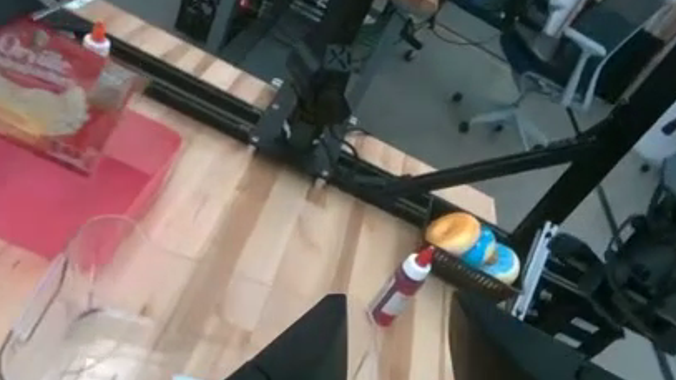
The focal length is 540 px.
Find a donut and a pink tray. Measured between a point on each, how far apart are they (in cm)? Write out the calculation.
Donut: at (454, 233), depth ≈ 71.3 cm
Pink tray: at (22, 201), depth ≈ 52.8 cm
Difference in the image plane ≈ 46.1 cm
Depth difference = 71.3 − 52.8 = 18.5 cm
Distance = √(difference in the image plane² + depth difference²) = √(46.1² + 18.5²) = 49.7 cm
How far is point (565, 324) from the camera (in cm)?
87.1
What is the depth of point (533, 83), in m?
3.177
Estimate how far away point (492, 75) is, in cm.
408.9
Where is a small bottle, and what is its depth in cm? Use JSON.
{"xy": [402, 286], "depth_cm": 59.1}
